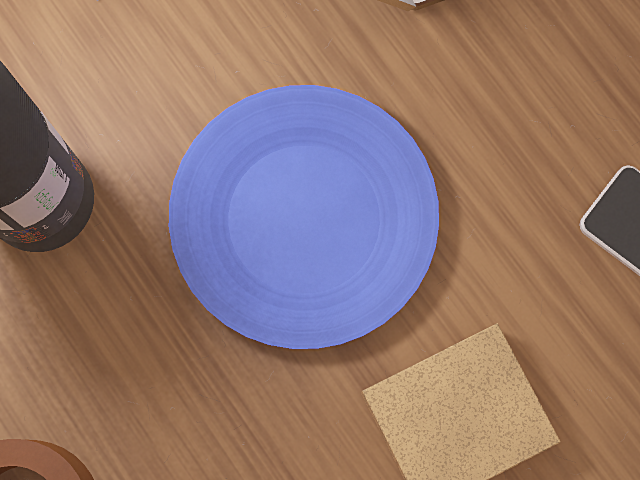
How far is the spot at pixel [232, 294] from me, looking through this camera, in centimetres? No need to be exact. Format: JSON
=> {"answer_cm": 85}
Tell me how far into the scene the plate located at [303, 217] sits, measured from the camera. (Unit: centimetres) No need to be exact. Format: JSON
=> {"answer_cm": 88}
If I'm looking through this camera, how far away is the spot at pixel [330, 322], in centimetres? No need to be exact. Format: JSON
=> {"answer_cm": 85}
